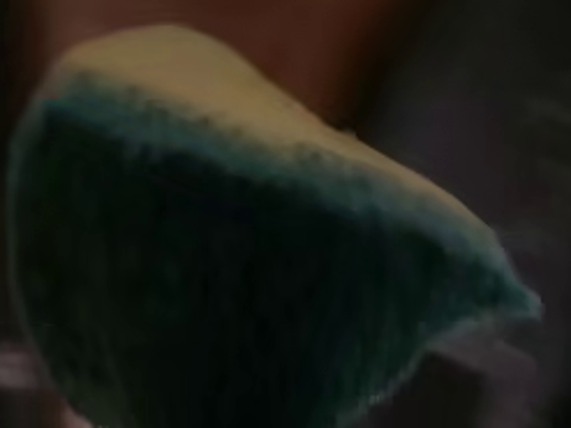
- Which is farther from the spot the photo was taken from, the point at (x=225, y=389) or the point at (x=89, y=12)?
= point at (x=89, y=12)
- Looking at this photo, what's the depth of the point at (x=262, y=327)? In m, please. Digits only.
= 0.084
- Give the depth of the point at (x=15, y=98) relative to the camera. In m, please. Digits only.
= 0.216
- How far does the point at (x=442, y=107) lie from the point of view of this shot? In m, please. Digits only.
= 0.229
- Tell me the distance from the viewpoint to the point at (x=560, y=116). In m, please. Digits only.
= 0.233
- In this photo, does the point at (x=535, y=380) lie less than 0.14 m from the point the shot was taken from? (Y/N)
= N.
